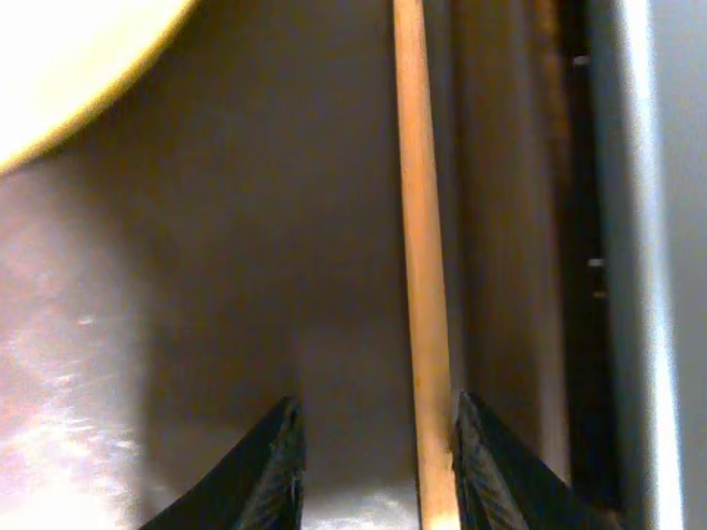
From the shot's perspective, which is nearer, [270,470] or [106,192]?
[270,470]

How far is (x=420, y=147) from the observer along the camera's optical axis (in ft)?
0.320

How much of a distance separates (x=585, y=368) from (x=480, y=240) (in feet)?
0.117

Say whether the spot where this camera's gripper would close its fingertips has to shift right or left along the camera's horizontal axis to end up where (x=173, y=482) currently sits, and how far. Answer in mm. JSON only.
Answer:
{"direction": "left", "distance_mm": 39}

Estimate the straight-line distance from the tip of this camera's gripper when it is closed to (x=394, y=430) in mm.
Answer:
9

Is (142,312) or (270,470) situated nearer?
(270,470)

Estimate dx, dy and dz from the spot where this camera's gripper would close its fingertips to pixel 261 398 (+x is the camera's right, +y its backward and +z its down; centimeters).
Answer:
(-2.2, -0.5, -0.7)

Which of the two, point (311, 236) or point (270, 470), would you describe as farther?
point (311, 236)

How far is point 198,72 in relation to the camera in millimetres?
99

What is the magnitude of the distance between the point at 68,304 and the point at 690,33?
0.117 meters

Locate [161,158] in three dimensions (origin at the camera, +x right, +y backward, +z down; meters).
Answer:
(-0.039, -0.098, -0.022)

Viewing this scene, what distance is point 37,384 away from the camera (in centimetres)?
9.4

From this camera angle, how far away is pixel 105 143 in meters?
0.097

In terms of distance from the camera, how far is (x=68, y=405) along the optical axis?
0.095 meters

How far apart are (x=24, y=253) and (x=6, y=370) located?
2.3 centimetres

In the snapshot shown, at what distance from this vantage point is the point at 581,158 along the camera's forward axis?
0.332ft

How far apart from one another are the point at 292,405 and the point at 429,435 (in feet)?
0.097

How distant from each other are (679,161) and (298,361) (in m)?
0.077

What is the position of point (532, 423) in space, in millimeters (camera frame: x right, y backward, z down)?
(37, -98, 33)

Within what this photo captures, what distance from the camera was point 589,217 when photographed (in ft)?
0.333

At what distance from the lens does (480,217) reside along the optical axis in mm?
101

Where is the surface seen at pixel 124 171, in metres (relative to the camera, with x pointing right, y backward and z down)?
(-0.046, -0.097, -0.019)

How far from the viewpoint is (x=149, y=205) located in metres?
0.098

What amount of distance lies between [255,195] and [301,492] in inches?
2.35
